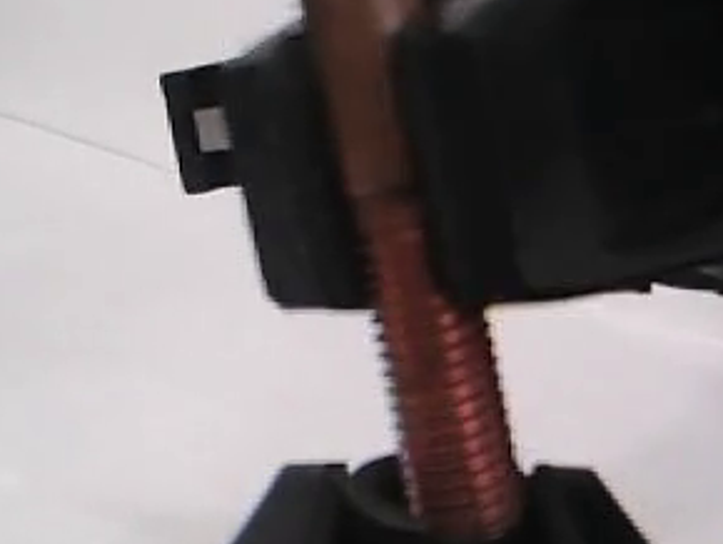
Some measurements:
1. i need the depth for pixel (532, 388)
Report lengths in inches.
The depth is 26.1 inches.
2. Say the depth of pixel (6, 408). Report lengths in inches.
Maybe 22.0 inches.
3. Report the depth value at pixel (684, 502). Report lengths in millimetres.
590 millimetres or so.
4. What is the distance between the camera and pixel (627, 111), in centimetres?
It's about 12.9 centimetres away.
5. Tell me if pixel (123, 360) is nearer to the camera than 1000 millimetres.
yes
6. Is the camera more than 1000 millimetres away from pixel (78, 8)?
no
